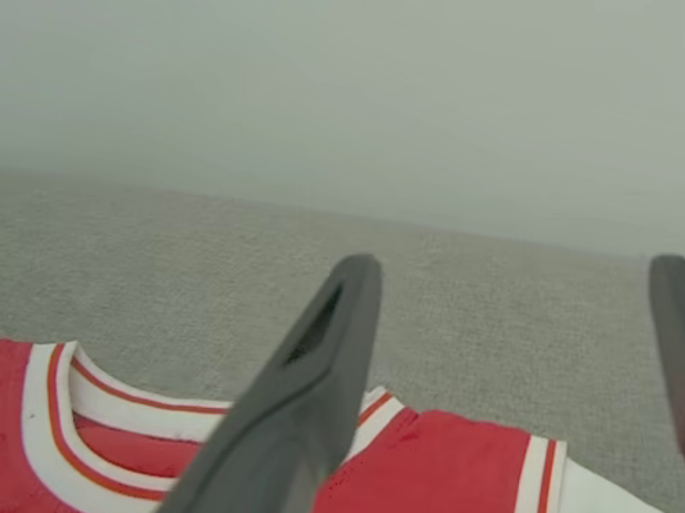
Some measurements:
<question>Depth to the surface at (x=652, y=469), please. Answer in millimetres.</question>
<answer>269 millimetres.</answer>
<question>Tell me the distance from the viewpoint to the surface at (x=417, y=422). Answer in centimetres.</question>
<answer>28.8 centimetres.</answer>
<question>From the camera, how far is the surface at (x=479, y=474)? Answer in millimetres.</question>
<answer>265 millimetres.</answer>
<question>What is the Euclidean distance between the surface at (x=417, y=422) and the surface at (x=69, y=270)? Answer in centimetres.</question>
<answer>23.2 centimetres.</answer>
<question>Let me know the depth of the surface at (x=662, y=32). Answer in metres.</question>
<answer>0.495 metres.</answer>
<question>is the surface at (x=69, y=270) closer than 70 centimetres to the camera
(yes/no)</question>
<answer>Yes.</answer>
